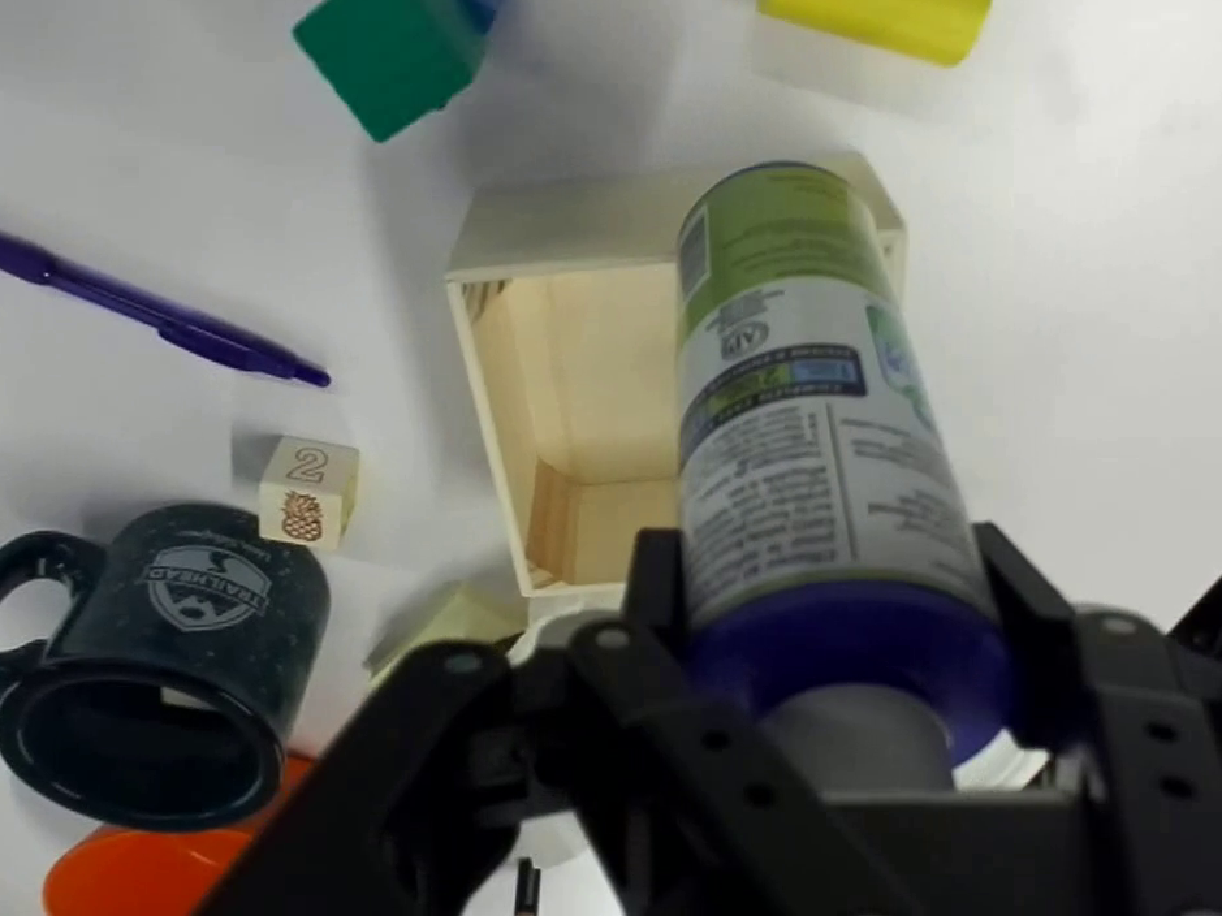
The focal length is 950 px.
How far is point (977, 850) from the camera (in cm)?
8.8
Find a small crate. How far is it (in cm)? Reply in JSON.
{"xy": [561, 267], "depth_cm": 26.3}
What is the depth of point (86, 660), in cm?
31.9
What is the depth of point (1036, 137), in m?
0.31
